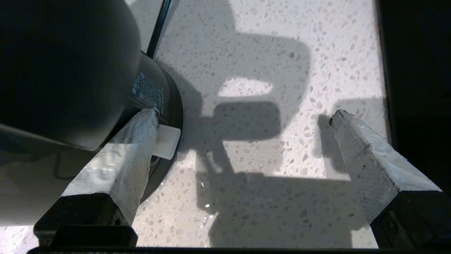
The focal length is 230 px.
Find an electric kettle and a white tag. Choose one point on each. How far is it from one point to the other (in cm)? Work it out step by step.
Electric kettle: pixel (63, 63), depth: about 6.3 cm
White tag: pixel (168, 140), depth: about 12.0 cm
Offset in the image plane: about 2.8 cm
Depth offset = 12.0 - 6.3 = 5.7 cm
Straight-line distance = sqrt(offset in the image plane^2 + depth offset^2) = sqrt(2.8^2 + 5.7^2) = 6.4 cm
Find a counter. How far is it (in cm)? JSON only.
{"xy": [246, 211], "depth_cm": 14.3}
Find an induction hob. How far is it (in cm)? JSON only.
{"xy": [419, 70], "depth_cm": 13.4}
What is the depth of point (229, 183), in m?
0.152
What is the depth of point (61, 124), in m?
0.066
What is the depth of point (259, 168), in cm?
14.9
